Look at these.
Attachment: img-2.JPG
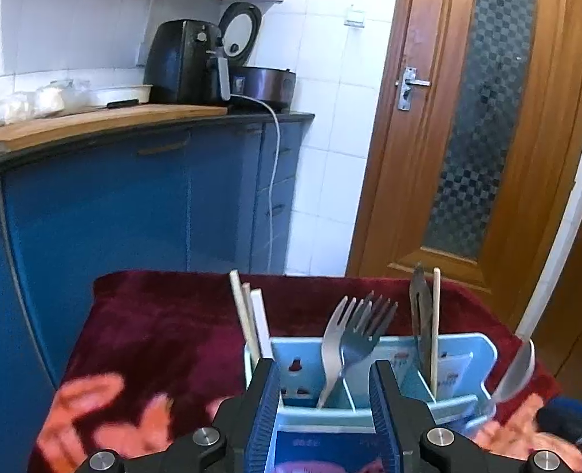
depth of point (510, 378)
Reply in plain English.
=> That's 8.1 inches.
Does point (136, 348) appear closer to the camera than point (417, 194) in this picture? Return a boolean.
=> True
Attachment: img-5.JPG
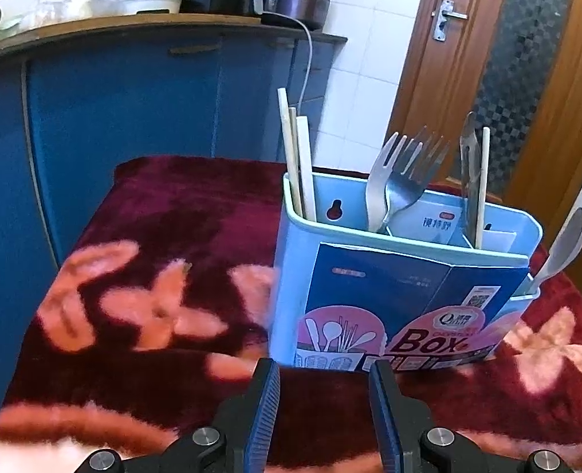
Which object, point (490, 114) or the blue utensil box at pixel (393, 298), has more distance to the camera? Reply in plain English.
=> Point (490, 114) is further.
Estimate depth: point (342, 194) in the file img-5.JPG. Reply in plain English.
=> About 8.7 inches.
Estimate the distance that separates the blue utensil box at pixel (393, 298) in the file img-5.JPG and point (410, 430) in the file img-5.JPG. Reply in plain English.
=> Roughly 4.2 inches in a straight line.
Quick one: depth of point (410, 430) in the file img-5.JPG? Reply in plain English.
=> It's roughly 2.9 inches from the lens.
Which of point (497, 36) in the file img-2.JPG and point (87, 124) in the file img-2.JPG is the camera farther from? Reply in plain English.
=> That would be point (497, 36) in the file img-2.JPG.
